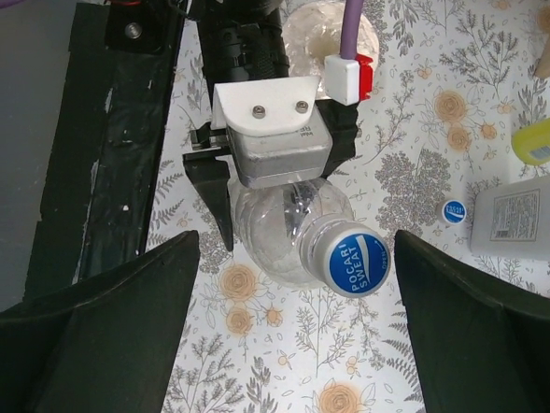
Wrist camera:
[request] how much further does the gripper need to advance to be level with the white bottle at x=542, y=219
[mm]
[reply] 99 millimetres
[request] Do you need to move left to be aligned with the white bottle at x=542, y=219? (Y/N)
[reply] N
